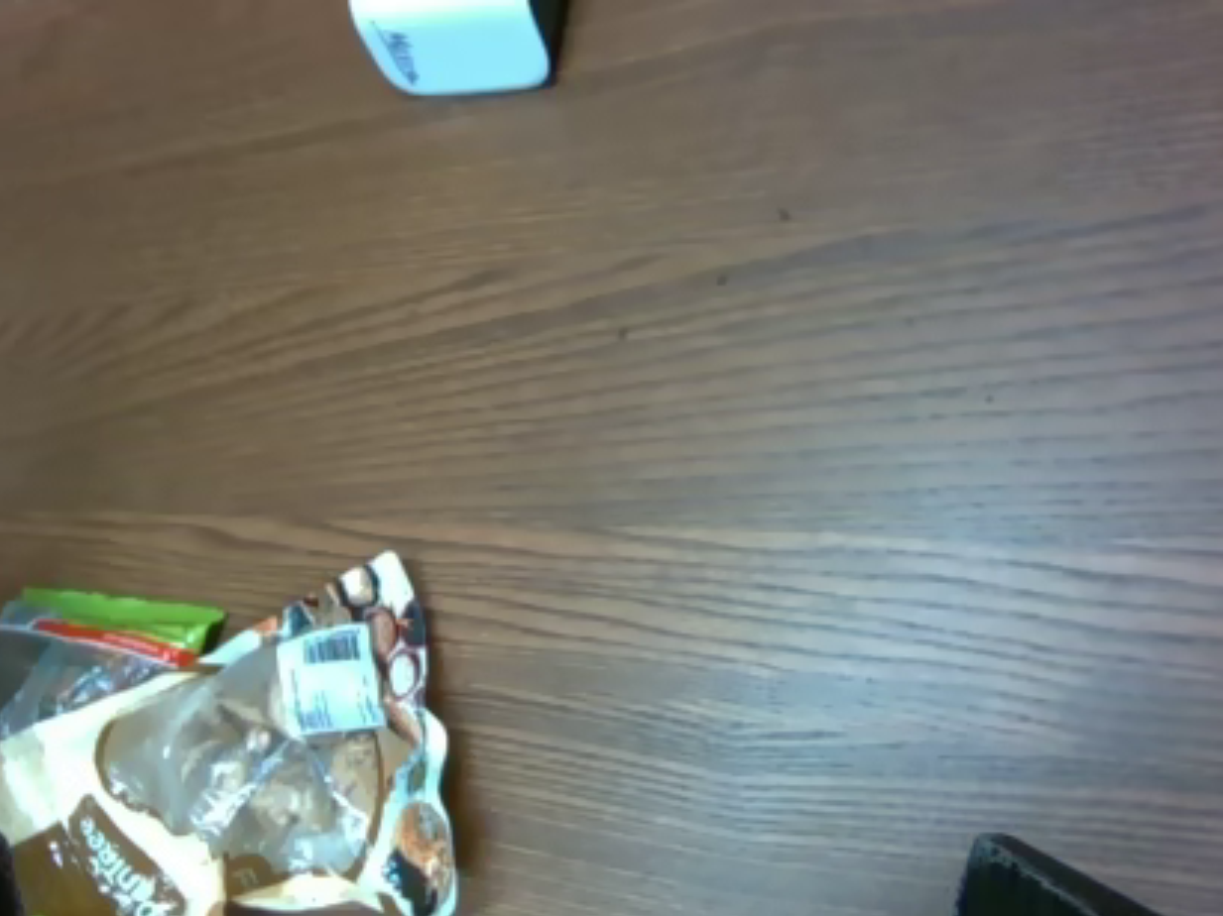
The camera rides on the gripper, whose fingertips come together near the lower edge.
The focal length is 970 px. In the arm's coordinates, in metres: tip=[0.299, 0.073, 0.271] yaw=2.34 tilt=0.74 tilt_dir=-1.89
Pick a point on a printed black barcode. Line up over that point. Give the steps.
Printed black barcode: pixel (334, 649)
Spot straight below the gripper: (791, 782)
Gap right in the picture ≈ -0.181 m
Gap up in the picture ≈ 0.053 m
Picture right, in the arm's axes = (cos(yaw), sin(yaw)) = (cos(2.34), sin(2.34)) = (-0.696, 0.718)
Picture up, in the arm's axes = (-sin(yaw), cos(yaw)) = (-0.718, -0.696)
Move = gap right * picture right + gap up * picture up = -0.181 * (-0.696, 0.718) + 0.053 * (-0.718, -0.696) = (0.088, -0.167) m
Goal = tip + move = (0.299, 0.073) + (0.088, -0.167) = (0.387, -0.094) m
Length of the move = sqrt(0.088^2 + (-0.167)^2) = 0.189 m
Already lined up (within 0.02 m)? 0.189 >= 0.02, so no
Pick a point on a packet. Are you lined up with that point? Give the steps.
Packet: pixel (123, 896)
Spot straight below the gripper: (791, 782)
Gap right in the picture ≈ -0.270 m
Gap up in the picture ≈ -0.050 m
Picture right, in the arm's axes = (cos(yaw), sin(yaw)) = (cos(2.34), sin(2.34)) = (-0.696, 0.718)
Picture up, in the arm's axes = (-sin(yaw), cos(yaw)) = (-0.718, -0.696)
Move = gap right * picture right + gap up * picture up = -0.270 * (-0.696, 0.718) + (-0.050) * (-0.718, -0.696) = (0.224, -0.159) m
Goal = tip + move = (0.299, 0.073) + (0.224, -0.159) = (0.523, -0.086) m
Length of the move = sqrt(0.224^2 + (-0.159)^2) = 0.275 m
Lined up (within 0.02 m)? 0.275 >= 0.02, so no
